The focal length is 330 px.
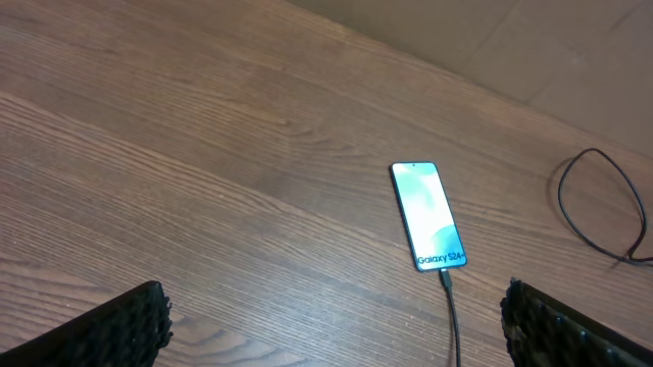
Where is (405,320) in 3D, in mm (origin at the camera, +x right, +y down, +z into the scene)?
(93, 163, 394)

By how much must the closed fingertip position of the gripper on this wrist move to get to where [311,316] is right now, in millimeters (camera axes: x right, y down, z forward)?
(-17, 114, 275)

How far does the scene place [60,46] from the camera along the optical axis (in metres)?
0.446

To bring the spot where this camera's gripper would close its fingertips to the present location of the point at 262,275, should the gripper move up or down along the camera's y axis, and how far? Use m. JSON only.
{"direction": "down", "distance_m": 0.071}

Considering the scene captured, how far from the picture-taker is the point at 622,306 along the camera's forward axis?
0.480 metres

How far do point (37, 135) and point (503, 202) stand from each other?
63.3 centimetres

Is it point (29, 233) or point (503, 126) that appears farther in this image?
point (503, 126)

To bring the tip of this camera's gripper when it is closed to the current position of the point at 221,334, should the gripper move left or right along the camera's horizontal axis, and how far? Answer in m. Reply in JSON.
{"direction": "left", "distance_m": 0.108}

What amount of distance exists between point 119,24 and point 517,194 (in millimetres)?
664

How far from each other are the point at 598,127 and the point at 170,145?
0.755 m

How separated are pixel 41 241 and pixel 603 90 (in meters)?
0.841

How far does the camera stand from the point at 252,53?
1.717 feet

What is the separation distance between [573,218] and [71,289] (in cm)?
68.9

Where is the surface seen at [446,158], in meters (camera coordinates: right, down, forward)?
(0.188, -0.040, 0.524)

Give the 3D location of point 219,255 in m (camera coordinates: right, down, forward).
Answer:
(-0.122, 0.081, 0.376)

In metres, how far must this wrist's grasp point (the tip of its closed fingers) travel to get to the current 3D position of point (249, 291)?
0.297

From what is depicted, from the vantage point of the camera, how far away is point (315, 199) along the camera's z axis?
436 millimetres

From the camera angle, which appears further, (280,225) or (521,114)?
(521,114)

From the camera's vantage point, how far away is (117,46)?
1.537 feet

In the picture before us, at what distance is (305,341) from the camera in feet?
1.173

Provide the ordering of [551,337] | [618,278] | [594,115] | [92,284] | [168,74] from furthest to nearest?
1. [594,115]
2. [618,278]
3. [168,74]
4. [92,284]
5. [551,337]

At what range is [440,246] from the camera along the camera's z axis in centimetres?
44.2

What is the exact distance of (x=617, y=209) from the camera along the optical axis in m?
0.569

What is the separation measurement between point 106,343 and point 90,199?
1.222 ft

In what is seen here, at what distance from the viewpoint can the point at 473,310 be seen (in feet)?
1.380

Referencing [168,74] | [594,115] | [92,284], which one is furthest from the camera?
[594,115]

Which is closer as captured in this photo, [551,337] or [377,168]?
[551,337]
